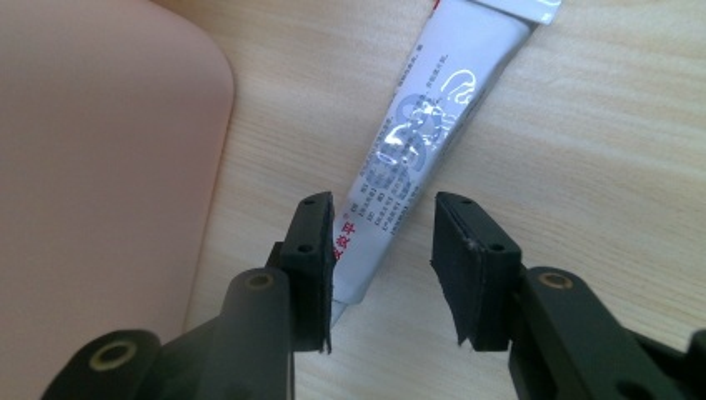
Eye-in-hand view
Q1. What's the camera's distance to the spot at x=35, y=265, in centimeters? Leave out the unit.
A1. 8.1

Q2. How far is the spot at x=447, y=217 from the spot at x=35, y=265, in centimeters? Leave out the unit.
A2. 9.6

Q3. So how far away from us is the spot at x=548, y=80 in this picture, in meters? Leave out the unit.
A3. 0.115

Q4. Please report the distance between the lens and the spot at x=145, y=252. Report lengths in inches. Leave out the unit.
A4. 4.6

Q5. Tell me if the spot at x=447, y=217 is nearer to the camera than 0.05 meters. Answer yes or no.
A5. No

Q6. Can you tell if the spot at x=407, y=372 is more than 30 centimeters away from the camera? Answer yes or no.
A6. No

